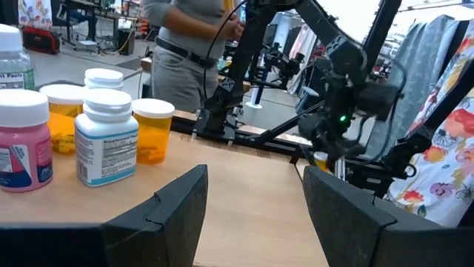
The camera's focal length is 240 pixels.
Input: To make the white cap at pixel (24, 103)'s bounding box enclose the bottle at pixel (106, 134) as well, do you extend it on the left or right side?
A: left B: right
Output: B
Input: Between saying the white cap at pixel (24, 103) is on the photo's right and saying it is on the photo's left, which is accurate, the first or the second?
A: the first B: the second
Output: B
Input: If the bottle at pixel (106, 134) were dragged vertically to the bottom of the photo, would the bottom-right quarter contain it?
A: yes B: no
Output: B
